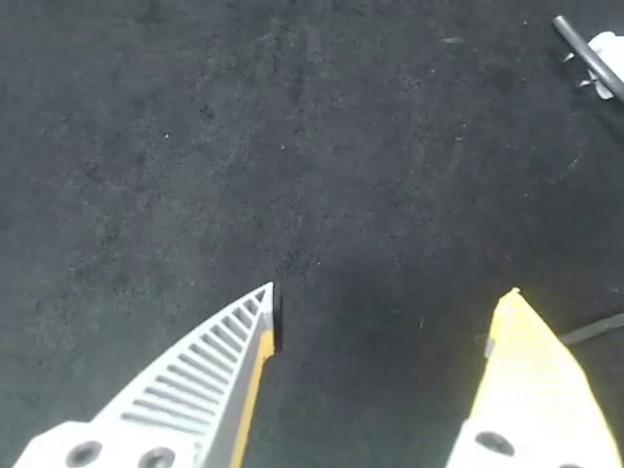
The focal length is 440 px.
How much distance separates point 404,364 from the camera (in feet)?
0.547

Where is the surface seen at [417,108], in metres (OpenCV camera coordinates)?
(0.046, -0.048, 0.177)

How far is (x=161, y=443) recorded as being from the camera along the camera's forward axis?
0.237 feet

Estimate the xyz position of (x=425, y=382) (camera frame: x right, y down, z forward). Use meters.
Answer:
(0.046, 0.058, 0.166)

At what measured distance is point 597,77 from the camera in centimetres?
18.0

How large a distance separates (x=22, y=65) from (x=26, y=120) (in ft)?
0.072

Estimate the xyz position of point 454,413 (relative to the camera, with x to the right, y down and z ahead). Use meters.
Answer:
(0.057, 0.069, 0.166)

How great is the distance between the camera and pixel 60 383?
160 millimetres

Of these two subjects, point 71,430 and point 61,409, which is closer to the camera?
point 71,430

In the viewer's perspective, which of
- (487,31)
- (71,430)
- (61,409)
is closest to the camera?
(71,430)

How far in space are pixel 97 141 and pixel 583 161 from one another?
0.190m

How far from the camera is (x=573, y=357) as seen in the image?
0.170m

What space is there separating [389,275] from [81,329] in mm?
116

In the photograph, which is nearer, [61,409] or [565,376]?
[565,376]

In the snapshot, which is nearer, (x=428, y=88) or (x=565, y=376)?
(x=565, y=376)

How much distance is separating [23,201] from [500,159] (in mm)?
184

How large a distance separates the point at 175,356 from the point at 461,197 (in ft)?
0.411

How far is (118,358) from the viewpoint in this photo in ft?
0.532

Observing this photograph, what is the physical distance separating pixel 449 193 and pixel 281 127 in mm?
71

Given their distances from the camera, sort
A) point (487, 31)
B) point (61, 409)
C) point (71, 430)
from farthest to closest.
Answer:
point (487, 31)
point (61, 409)
point (71, 430)

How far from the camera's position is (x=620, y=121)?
181mm

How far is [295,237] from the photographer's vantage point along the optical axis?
16.9 cm

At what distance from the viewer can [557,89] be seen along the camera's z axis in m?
0.180
